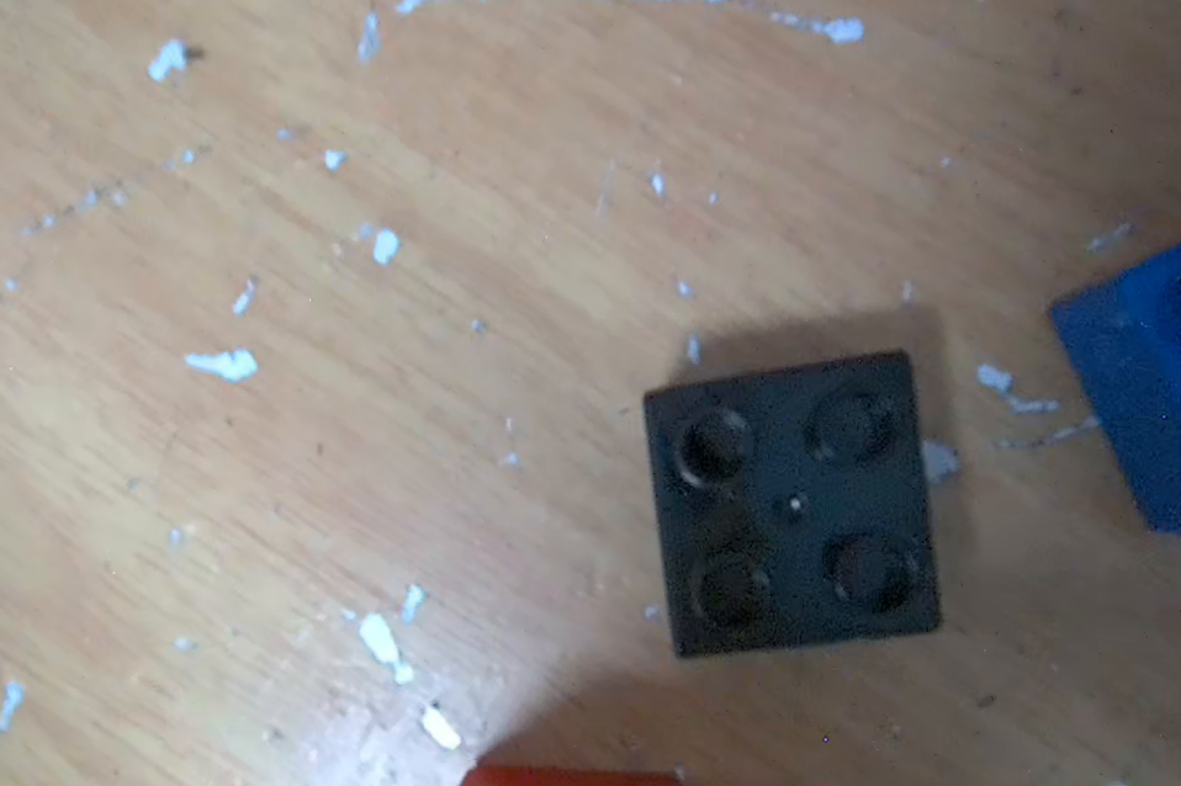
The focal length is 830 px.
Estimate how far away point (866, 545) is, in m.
0.10
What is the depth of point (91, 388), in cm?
13.3
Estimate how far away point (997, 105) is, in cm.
10.9
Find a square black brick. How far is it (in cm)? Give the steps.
Pixel: (790, 465)
Endpoints: (657, 521), (926, 490)
Span in the image = √((926 - 657)² + (521 - 490)²) = 271 px
Physical span ≈ 3.1 cm
Distance = focal length · physical span / span in the image = 830 · 3.1 / 271 = 9.5 cm
